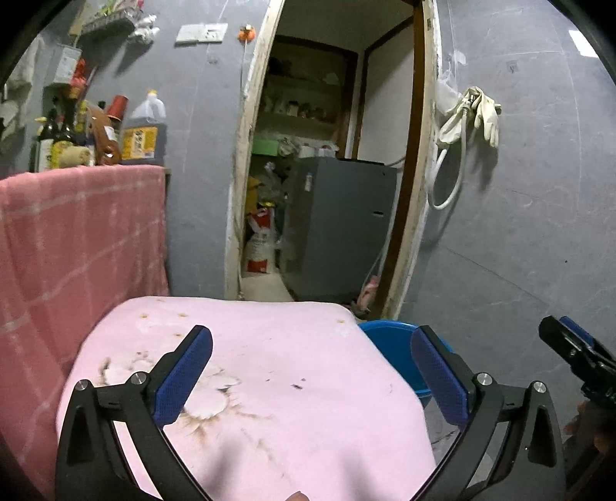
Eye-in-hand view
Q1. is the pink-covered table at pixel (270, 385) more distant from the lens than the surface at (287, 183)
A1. nope

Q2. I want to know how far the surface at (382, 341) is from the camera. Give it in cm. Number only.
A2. 59.3

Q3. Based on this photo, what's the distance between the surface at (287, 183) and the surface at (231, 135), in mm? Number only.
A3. 954

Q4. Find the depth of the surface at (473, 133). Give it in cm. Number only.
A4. 67.6

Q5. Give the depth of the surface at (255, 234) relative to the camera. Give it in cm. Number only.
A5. 166.3

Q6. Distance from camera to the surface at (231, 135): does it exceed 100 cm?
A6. nope

